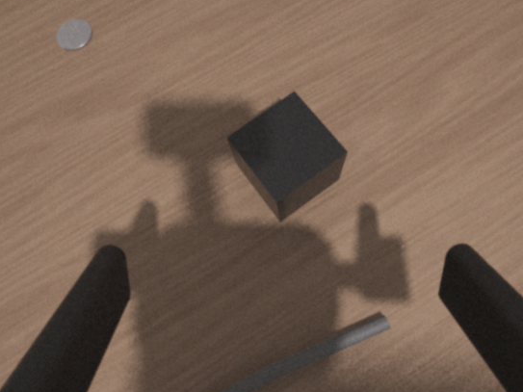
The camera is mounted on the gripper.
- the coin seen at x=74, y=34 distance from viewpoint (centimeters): 22.7
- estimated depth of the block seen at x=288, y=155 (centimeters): 16.1
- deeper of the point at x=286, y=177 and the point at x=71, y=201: point at x=71, y=201
